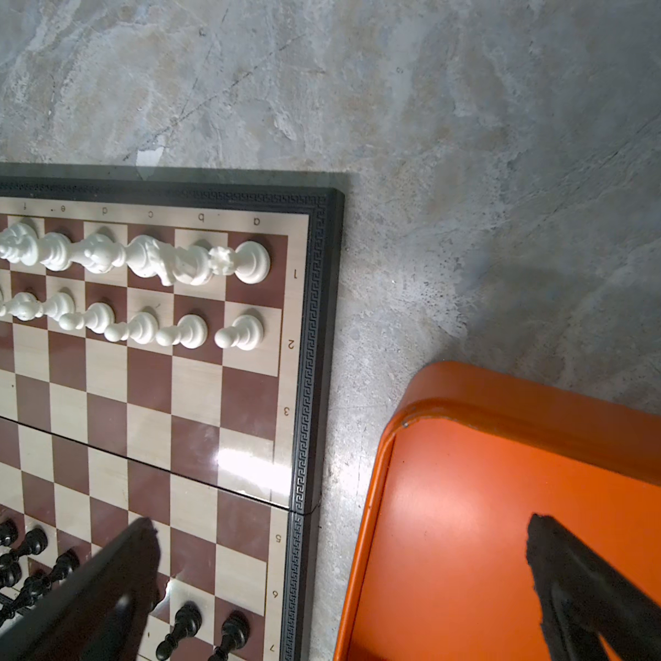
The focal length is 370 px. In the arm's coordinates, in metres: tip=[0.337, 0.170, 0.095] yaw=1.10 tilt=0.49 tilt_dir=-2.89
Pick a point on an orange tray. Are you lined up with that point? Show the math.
Orange tray: at (599, 515)
Spot straight below the gripper: (366, 477)
Gap right in the picture ≈ 0.083 m
Gap up in the picture ≈ -0.029 m
Picture right, in the arm's axes = (cos(yaw), sin(yaw)) = (cos(1.10), sin(1.10)) = (0.454, 0.891)
Picture up, in the arm's axes = (-sin(yaw), cos(yaw)) = (-0.891, 0.454)
Move = gap right * picture right + gap up * picture up = 0.083 * (0.454, 0.891) + (-0.029) * (-0.891, 0.454) = (0.064, 0.061) m
New position = tip + move = (0.337, 0.170) + (0.064, 0.061) = (0.401, 0.231) m
Distance to move = sqrt(0.064^2 + 0.061^2) = 0.088 m
Lined up (within 0.02 m)? 0.088 >= 0.02, so no
